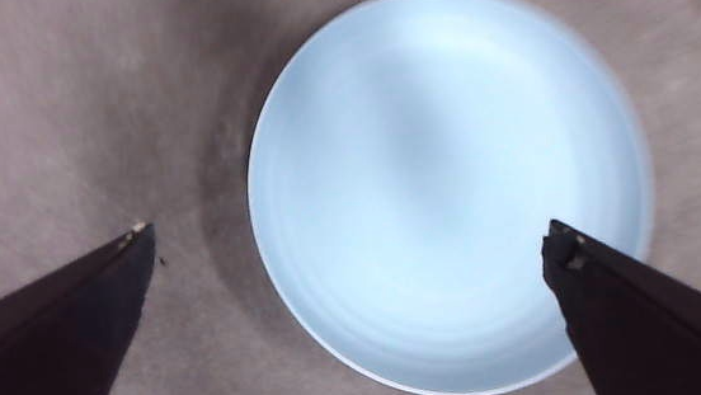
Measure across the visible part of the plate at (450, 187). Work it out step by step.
Physical size ~ 21.2 cm
Edges: (333, 354), (559, 23)
Size in the image = sqrt((559 - 333)**2 + (354 - 23)**2) = 401 px
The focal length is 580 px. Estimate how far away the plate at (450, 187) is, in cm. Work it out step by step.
Distance = focal length * physical size / size in the image = 580 * 21.2 / 401 = 30.7 cm
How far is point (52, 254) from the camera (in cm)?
29.3
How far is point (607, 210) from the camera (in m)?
0.306
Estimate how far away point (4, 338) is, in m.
0.083
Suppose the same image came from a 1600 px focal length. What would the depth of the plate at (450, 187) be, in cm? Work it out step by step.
Distance = focal length * physical size / size in the image = 1600 * 21.2 / 401 = 84.6 cm
